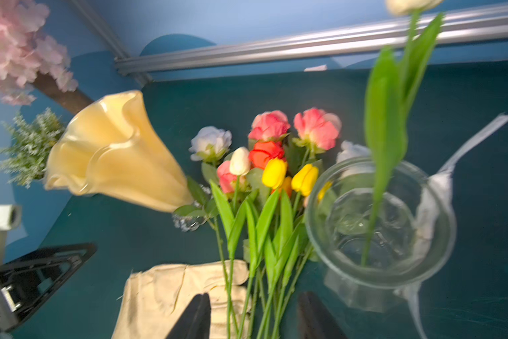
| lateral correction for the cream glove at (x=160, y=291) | Left |
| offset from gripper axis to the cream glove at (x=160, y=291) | 6.1 inches left and 9.7 inches down |
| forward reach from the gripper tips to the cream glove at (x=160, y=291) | 8.1 inches |
